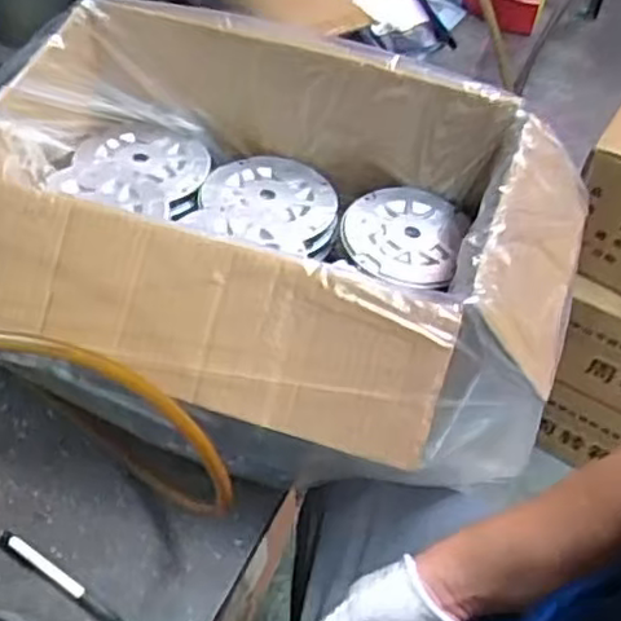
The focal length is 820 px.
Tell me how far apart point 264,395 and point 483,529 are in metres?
0.185

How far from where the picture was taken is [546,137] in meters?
0.709

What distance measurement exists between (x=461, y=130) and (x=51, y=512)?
50.3 cm

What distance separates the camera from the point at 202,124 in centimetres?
86.0

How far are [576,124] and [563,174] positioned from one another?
56.78 inches

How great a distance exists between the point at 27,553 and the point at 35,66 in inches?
16.79

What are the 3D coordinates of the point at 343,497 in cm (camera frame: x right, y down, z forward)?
(2.9, 16.5, 72.4)

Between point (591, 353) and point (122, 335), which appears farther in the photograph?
point (591, 353)

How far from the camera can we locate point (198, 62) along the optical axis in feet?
2.625

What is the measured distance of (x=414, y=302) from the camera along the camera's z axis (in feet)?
1.931

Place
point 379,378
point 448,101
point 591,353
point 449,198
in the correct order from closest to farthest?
point 379,378
point 448,101
point 449,198
point 591,353

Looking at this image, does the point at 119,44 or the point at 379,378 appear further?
the point at 119,44

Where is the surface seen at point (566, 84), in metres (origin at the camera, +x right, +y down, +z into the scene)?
(0.652, -0.576, 2.062)

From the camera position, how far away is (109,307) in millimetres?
639

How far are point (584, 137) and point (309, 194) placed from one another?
1.399 metres

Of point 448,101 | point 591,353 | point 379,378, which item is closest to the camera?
point 379,378

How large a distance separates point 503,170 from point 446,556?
1.052 ft

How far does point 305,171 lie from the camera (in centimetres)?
86.2

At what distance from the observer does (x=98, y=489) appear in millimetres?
732

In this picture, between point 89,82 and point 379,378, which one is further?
point 89,82

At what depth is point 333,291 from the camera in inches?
23.60

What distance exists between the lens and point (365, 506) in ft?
2.363

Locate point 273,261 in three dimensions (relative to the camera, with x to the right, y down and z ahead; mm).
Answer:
(-27, -36, 613)
